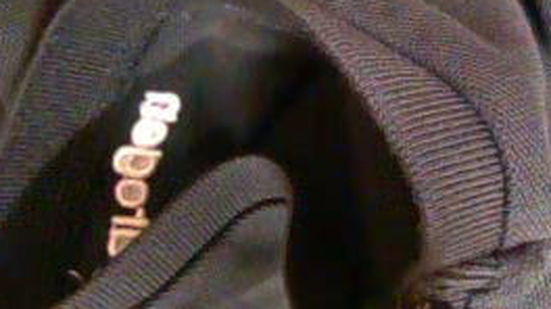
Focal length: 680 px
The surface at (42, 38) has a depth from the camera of 13.8 cm.
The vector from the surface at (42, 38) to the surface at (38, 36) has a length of 0.7 cm.
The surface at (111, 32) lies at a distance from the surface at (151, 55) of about 1.1 cm.
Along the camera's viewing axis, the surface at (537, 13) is 14.1 cm out.
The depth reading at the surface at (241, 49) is 15.2 cm.
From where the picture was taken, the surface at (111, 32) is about 14.3 cm away.
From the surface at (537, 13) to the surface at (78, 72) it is 9.8 cm.
